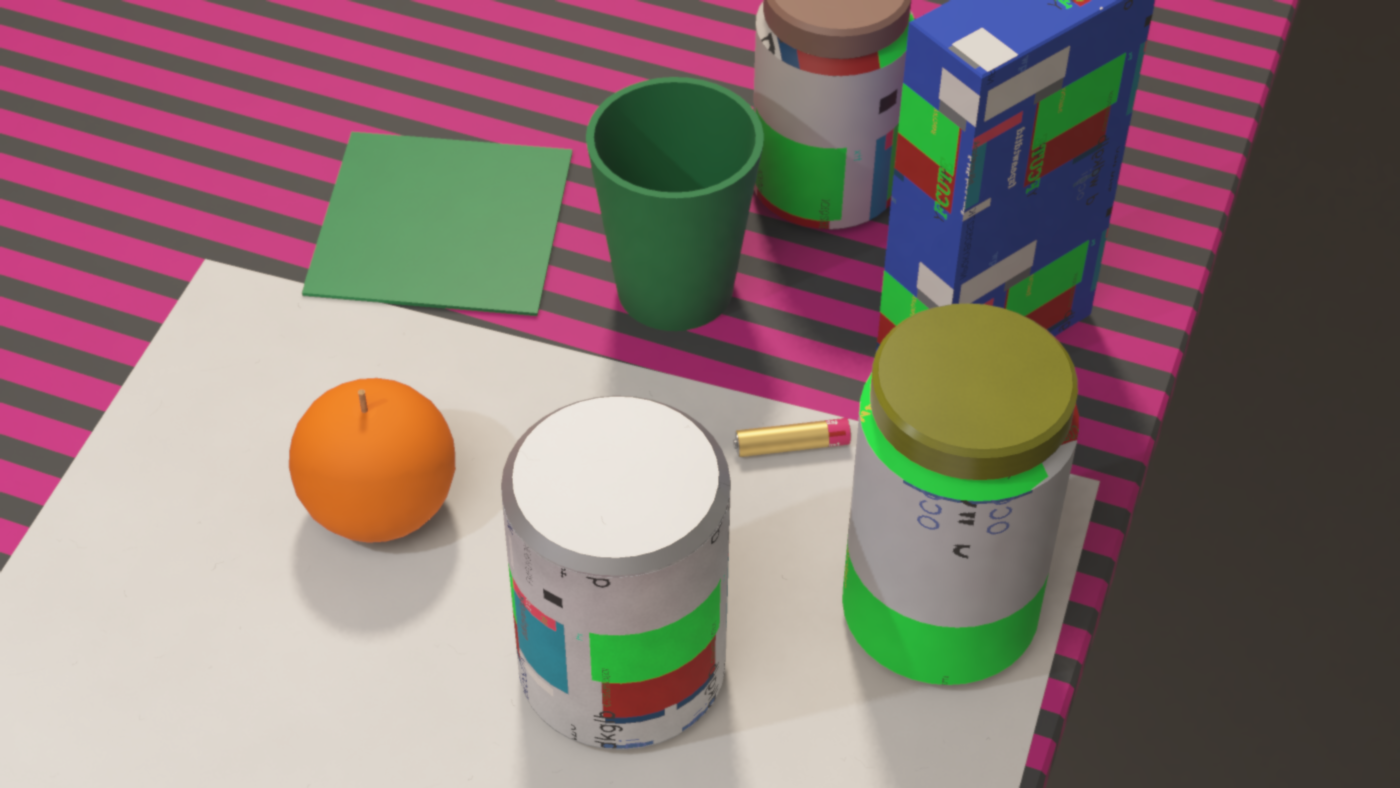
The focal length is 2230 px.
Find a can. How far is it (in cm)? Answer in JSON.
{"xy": [618, 569], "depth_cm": 69.5}
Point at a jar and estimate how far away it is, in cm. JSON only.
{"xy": [958, 491], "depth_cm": 70.9}
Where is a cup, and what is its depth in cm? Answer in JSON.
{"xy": [669, 231], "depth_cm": 85.2}
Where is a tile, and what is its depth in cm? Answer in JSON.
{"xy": [440, 224], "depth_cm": 94.2}
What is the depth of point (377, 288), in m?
0.917
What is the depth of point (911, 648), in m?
0.776
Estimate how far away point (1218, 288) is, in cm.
222.0
